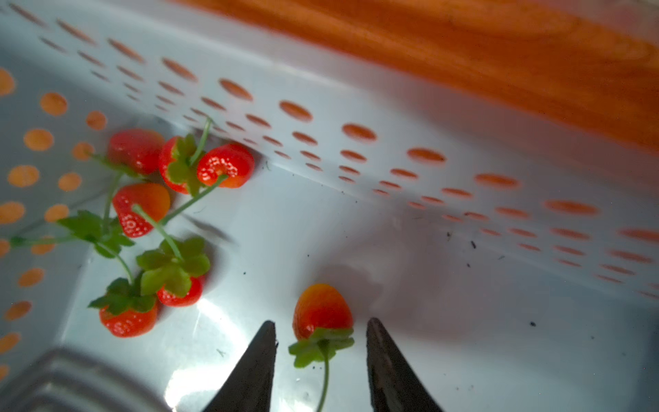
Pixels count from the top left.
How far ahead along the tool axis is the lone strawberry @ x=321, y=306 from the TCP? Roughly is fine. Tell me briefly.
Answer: The along-axis distance from the fingertips to the lone strawberry @ x=321, y=306 works out to 1 cm.
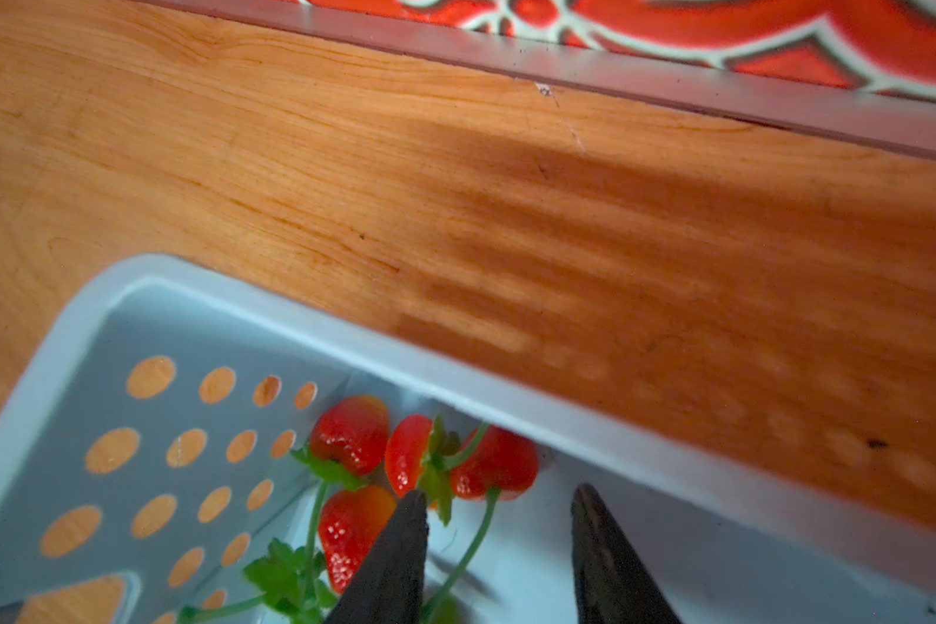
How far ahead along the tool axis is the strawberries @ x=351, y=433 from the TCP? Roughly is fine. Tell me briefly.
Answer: The along-axis distance from the fingertips to the strawberries @ x=351, y=433 works out to 3 cm.
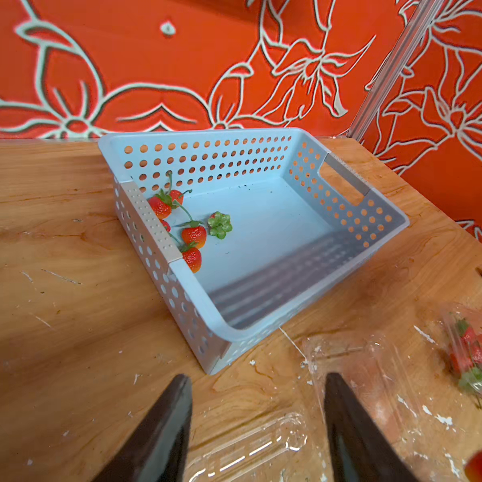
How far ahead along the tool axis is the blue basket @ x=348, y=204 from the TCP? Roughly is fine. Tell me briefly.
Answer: The along-axis distance from the fingertips to the blue basket @ x=348, y=204 works out to 29 cm.
